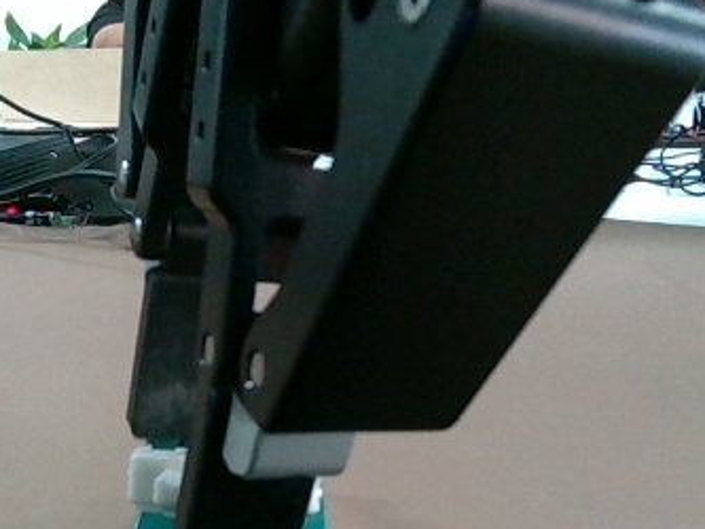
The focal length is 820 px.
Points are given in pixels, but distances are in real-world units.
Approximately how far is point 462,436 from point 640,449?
0.060 m

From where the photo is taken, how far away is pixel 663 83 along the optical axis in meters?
0.098

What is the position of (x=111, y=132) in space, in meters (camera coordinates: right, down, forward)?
(-0.228, -0.124, 0.776)

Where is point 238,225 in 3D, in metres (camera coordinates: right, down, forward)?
(-0.018, -0.006, 0.129)

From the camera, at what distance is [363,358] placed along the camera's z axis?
11.3 centimetres

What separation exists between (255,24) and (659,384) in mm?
270

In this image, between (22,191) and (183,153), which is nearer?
(183,153)

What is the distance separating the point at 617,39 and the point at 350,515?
17.3cm

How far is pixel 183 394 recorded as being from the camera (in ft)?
0.573

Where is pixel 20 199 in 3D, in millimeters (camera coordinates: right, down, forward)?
(-265, -52, 643)

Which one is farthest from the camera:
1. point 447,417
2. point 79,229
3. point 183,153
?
point 79,229

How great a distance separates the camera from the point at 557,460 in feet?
0.895

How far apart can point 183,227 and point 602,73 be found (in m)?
0.097

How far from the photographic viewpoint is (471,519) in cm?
23.5

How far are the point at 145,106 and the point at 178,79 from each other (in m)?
0.010

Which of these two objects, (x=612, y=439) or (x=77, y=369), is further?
(x=77, y=369)

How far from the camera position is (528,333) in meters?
0.402

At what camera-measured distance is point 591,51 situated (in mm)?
94

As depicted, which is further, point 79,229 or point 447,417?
point 79,229

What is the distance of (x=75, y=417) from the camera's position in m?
0.298

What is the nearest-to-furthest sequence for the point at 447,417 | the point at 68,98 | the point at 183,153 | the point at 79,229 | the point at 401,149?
the point at 401,149 → the point at 447,417 → the point at 183,153 → the point at 79,229 → the point at 68,98

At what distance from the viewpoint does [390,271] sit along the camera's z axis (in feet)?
0.345
